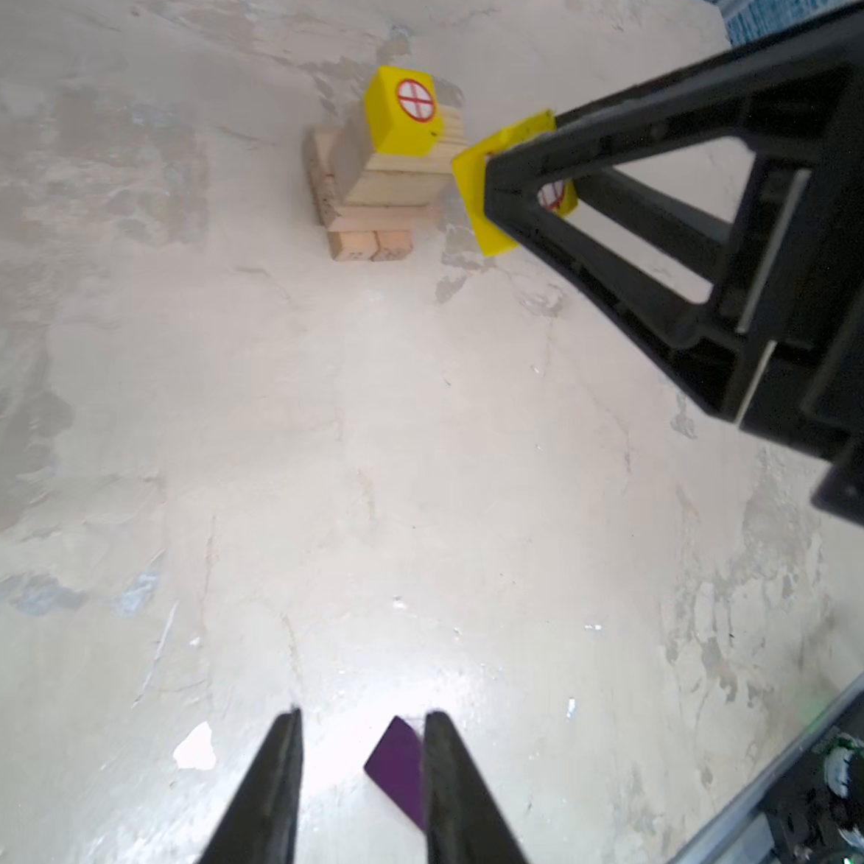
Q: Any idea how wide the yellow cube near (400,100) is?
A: approximately 3.5 cm
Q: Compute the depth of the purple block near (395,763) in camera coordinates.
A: approximately 24.9 cm
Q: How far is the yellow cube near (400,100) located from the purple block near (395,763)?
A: approximately 29.9 cm
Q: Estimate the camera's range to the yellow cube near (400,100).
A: approximately 22.6 cm
